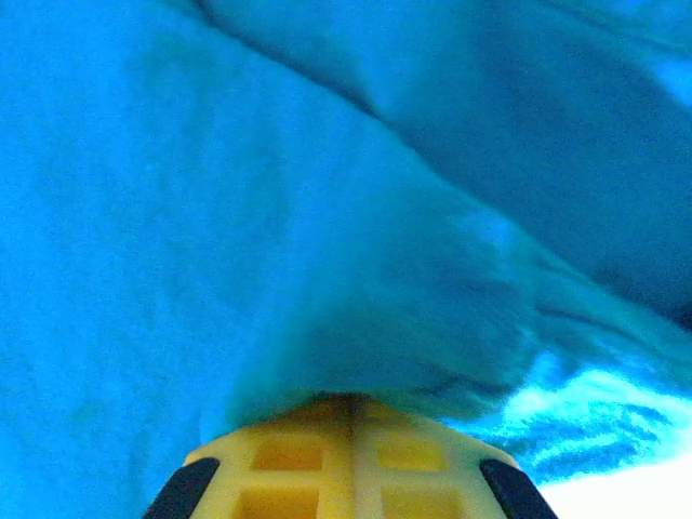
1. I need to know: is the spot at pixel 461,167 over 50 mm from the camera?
yep
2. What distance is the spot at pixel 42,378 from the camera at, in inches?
4.3
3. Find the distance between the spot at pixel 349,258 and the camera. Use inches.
3.1
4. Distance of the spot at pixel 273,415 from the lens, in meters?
0.081
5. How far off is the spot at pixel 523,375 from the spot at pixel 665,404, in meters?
0.025
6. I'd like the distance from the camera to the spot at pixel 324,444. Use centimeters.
6.9
